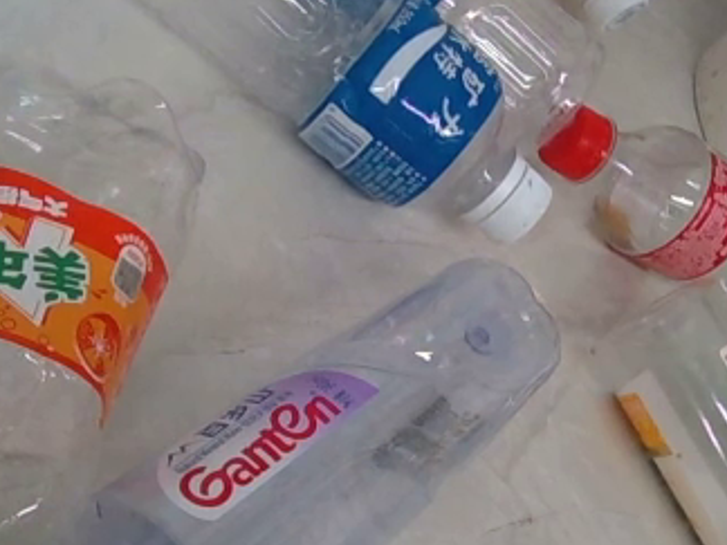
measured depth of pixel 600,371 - 37.7 centimetres
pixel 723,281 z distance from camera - 41.0 centimetres
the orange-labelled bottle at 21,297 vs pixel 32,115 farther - pixel 32,115
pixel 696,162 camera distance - 38.6 centimetres
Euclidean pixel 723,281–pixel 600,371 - 8.4 centimetres
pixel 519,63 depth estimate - 34.3 centimetres
